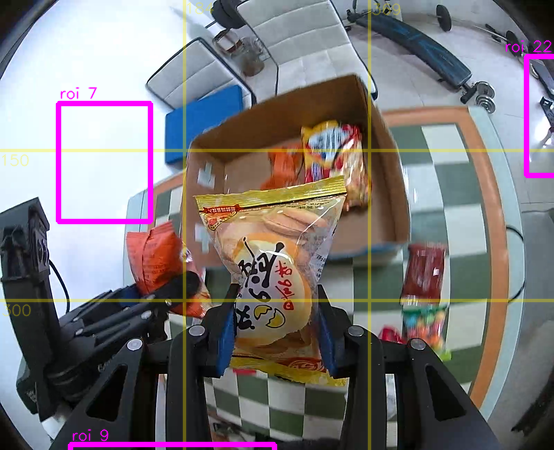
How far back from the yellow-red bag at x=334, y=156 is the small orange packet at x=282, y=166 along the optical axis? 51 mm
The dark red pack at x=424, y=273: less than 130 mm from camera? no
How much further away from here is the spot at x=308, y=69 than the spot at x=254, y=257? 699 mm
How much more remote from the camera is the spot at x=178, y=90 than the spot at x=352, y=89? 595 mm
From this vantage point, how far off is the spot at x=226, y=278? 448 mm
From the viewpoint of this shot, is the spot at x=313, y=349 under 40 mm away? no
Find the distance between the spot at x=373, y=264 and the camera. 314 mm
